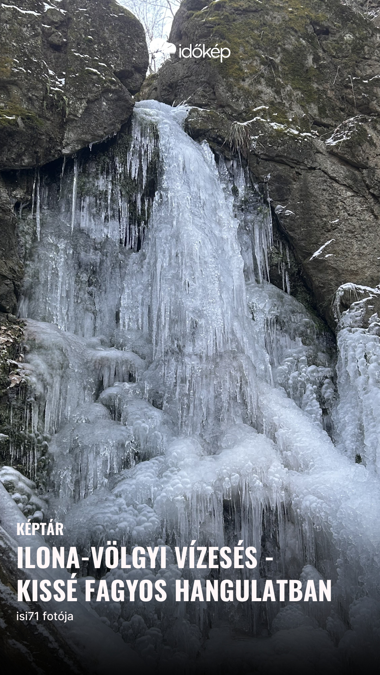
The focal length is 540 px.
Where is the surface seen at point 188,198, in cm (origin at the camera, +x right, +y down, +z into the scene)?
(-2, -173, 669)

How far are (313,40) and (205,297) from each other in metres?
4.56

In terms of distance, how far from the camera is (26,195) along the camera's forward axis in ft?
20.5

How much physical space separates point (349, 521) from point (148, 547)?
168 cm

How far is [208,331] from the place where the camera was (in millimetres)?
6000

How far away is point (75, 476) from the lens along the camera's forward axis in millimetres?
4891

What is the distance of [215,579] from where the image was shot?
4.66m

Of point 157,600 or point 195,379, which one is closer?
point 157,600

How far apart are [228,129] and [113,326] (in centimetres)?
309

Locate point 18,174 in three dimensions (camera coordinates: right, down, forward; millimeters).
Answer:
(-1973, -1876, 6191)

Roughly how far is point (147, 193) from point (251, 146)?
59.8 inches

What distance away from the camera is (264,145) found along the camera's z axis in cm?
713

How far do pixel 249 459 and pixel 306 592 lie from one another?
119cm

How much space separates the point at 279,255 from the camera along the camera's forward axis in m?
7.21

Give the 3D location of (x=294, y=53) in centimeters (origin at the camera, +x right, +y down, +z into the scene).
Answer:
(151, -411, 779)

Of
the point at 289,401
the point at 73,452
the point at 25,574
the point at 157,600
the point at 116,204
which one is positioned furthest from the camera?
the point at 116,204

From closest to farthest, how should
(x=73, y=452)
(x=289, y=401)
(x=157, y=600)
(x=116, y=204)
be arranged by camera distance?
(x=157, y=600), (x=73, y=452), (x=289, y=401), (x=116, y=204)

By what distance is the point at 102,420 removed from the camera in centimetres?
532

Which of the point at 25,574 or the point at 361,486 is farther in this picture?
the point at 361,486

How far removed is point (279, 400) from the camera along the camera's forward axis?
19.0ft

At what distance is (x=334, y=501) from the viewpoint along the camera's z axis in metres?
4.66

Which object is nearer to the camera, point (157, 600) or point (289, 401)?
point (157, 600)

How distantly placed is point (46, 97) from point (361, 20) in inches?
196
